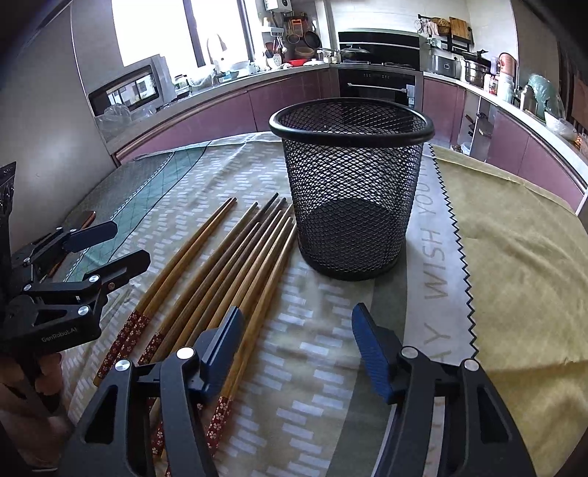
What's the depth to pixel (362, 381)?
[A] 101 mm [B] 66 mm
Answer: A
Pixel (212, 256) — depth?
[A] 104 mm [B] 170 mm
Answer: B
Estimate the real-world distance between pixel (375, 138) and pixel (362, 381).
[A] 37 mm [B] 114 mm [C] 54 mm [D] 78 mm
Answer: B
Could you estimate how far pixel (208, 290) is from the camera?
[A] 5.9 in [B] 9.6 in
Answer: A
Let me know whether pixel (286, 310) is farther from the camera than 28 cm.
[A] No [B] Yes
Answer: A
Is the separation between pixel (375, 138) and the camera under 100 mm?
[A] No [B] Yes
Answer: B
